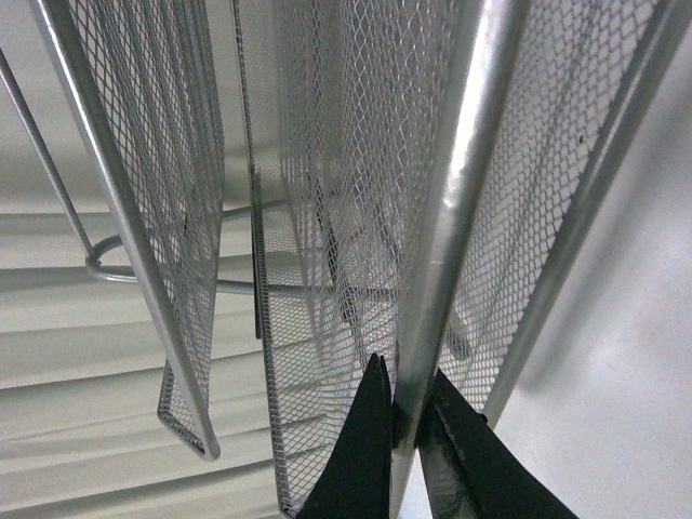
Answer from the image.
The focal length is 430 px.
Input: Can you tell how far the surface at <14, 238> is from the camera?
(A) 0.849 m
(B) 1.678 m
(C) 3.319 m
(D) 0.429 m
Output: (D)
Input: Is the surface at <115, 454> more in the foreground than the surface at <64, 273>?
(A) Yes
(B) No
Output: (B)
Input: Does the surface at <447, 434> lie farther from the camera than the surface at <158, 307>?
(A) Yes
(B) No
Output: (B)
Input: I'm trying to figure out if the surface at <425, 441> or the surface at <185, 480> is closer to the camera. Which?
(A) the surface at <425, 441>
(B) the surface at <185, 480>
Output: (A)
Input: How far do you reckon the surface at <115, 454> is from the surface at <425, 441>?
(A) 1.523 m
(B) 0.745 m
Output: (B)
